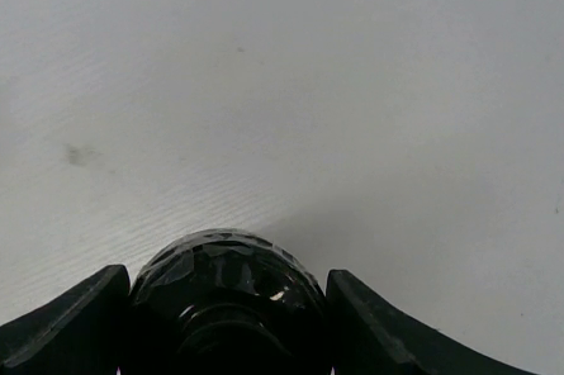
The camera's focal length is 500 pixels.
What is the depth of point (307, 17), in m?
0.28
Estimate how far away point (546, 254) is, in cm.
27.9
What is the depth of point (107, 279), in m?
0.13
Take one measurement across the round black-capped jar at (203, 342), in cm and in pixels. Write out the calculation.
Actual size ≈ 5.2 cm
Edges: (121, 342), (328, 342)
Apparent size = 328 − 121 = 207 px
